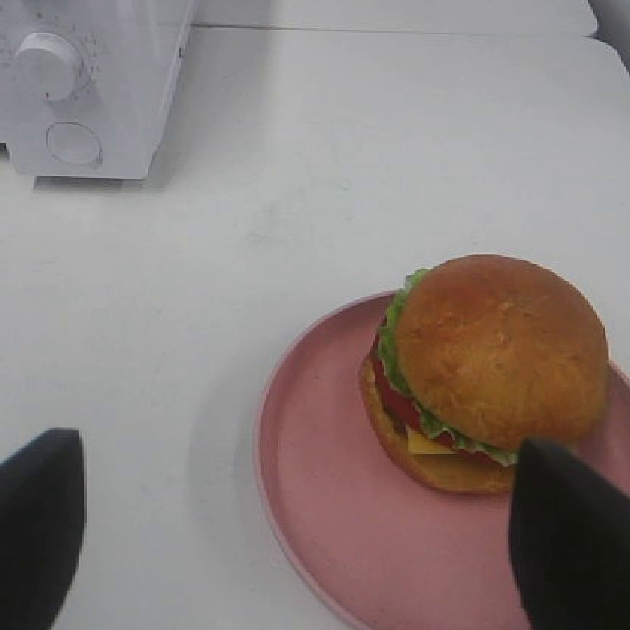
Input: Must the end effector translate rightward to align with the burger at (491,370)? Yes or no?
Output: Yes.
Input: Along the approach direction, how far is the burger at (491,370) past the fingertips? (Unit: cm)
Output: Around 17.8 centimetres.
